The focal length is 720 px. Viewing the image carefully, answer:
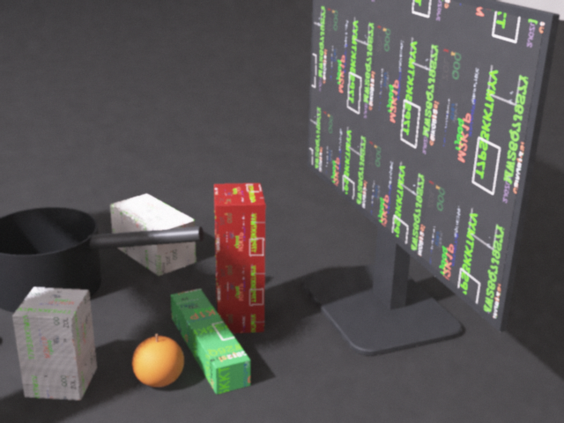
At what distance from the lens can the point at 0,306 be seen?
41.02 inches

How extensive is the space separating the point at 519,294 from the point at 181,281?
526mm

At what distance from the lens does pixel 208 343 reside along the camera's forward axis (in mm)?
904

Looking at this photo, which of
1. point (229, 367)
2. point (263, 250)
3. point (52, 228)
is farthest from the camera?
point (52, 228)

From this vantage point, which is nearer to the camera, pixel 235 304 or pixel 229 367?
pixel 229 367

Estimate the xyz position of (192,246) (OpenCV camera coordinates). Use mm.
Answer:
(-145, 57, 1168)

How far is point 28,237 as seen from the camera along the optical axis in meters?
1.149

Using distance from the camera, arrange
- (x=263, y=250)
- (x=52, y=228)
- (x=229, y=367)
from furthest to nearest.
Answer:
(x=52, y=228), (x=263, y=250), (x=229, y=367)

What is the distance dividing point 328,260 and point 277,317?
7.84 inches

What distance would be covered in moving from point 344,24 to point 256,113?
970mm

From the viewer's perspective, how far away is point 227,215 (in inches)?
36.32

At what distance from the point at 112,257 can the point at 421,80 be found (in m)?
0.606

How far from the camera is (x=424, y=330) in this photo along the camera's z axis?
3.260 ft

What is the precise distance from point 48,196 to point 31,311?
648mm

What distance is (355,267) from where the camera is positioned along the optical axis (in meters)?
1.159

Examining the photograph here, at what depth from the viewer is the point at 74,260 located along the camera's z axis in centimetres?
102.8

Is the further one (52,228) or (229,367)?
(52,228)

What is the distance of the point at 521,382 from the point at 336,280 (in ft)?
1.054

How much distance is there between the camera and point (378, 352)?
0.953 m

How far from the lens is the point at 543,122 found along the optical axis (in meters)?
1.967

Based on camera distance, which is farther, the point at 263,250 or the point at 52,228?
the point at 52,228

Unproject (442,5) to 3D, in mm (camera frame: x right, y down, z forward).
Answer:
(180, -230, 804)

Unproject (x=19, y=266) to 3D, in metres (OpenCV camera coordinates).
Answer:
(-0.364, 0.077, 0.998)
